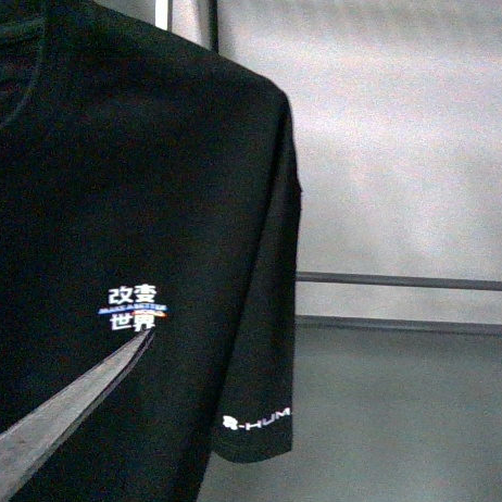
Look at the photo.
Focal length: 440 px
To line the gripper up with the T-shirt at pixel x=126, y=203, it needs to move 12.1 cm to the left.
Counting only the direction the gripper points, the T-shirt at pixel x=126, y=203 is ahead of the jaw tips by 19.5 cm.
